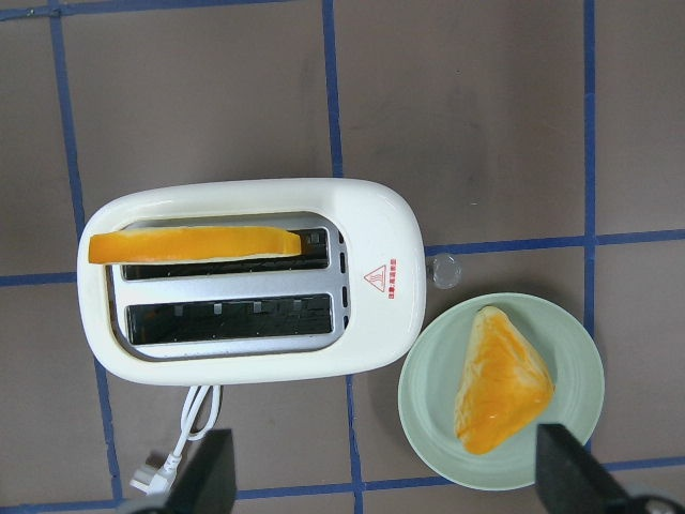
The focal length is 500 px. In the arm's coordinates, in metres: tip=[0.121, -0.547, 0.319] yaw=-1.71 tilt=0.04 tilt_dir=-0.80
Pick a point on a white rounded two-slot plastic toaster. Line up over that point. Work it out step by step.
White rounded two-slot plastic toaster: at (334, 310)
Where the gripper would land: (358, 328)
Offset right in the image: about -0.015 m
Offset up in the image: about 0.011 m
Image right, in the arm's axes = (cos(yaw), sin(yaw)) = (cos(-1.71), sin(-1.71)) = (-0.139, -0.990)
Image up, in the arm's axes = (-sin(yaw), cos(yaw)) = (0.990, -0.139)
Move = offset right * image right + offset up * image up = -0.015 * (-0.139, -0.990) + 0.011 * (0.990, -0.139) = (0.013, 0.013) m
Goal = tip + move = (0.121, -0.547) + (0.013, 0.013) = (0.134, -0.534) m
Length of the move = sqrt(0.013^2 + 0.013^2) = 0.018 m
Lined up already (within 0.02 m)? 0.018 < 0.02, so yes
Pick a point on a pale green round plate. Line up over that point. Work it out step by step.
Pale green round plate: at (431, 372)
Where the gripper would land: (358, 328)
Offset right in the image: about 0.078 m
Offset up in the image: about -0.084 m
Image right, in the arm's axes = (cos(yaw), sin(yaw)) = (cos(-1.71), sin(-1.71)) = (-0.139, -0.990)
Image up, in the arm's axes = (-sin(yaw), cos(yaw)) = (0.990, -0.139)
Move = offset right * image right + offset up * image up = 0.078 * (-0.139, -0.990) + (-0.084) * (0.990, -0.139) = (-0.094, -0.066) m
Goal = tip + move = (0.121, -0.547) + (-0.094, -0.066) = (0.027, -0.613) m
Length of the move = sqrt((-0.094)^2 + (-0.066)^2) = 0.115 m
Lined up already (within 0.02 m)? 0.115 >= 0.02, so no
